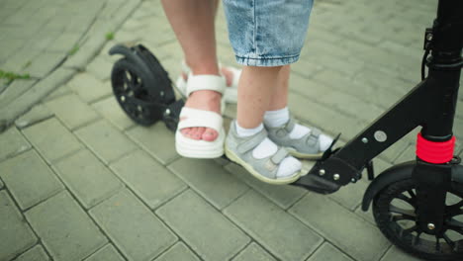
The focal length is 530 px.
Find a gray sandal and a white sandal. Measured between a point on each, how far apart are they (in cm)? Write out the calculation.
Gray sandal: at (254, 164), depth: about 107.2 cm
White sandal: at (201, 121), depth: about 111.9 cm
Offset in the image plane: about 14.2 cm
Depth offset = 111.9 - 107.2 = 4.7 cm
Total distance = sqrt(offset in the image plane^2 + depth offset^2) = sqrt(14.2^2 + 4.7^2) = 15.0 cm
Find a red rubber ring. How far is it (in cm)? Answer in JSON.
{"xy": [434, 150], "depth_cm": 86.5}
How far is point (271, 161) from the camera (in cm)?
106.2
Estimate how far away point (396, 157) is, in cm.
120.4
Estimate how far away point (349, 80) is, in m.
1.512
